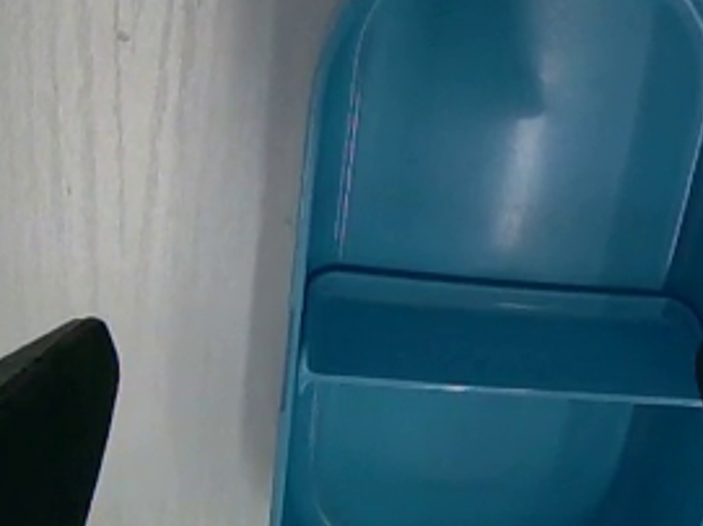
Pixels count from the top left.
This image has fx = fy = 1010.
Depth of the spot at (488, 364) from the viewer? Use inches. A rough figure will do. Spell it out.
Nine inches.

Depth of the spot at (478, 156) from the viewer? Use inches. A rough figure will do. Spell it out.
Nine inches.

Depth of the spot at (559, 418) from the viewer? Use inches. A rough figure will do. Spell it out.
Eleven inches.

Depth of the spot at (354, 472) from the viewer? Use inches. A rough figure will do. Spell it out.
Eleven inches.

